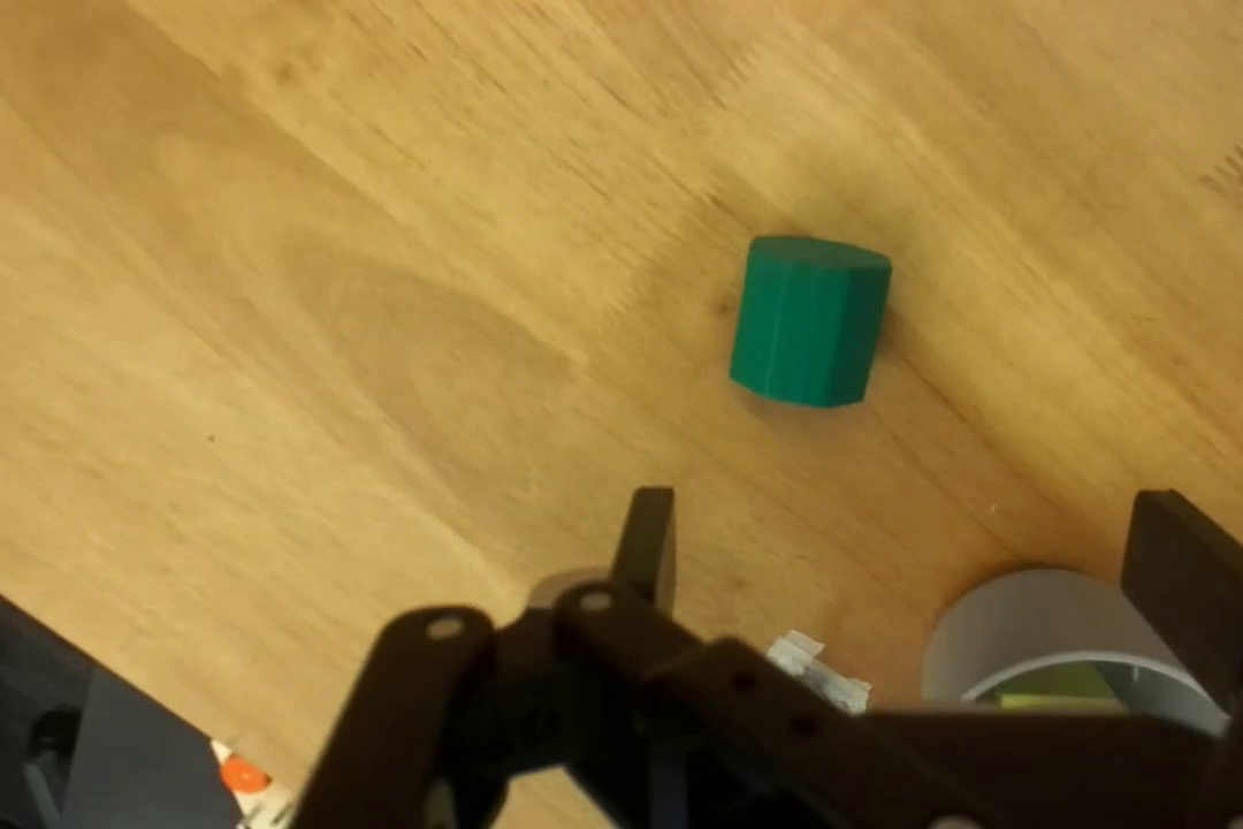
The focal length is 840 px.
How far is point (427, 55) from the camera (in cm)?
23.8
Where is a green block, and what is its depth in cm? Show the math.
Position in the image: (815, 289)
Edge pixels: (740, 311), (879, 332)
Size in the image = √((879 − 740)² + (332 − 311)²) = 141 px
Real size ≈ 3.7 cm
Distance from the camera = focal length × real size / size in the image = 840 × 3.7 / 141 = 22.0 cm
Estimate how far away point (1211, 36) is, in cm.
21.5
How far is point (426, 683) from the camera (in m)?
0.10
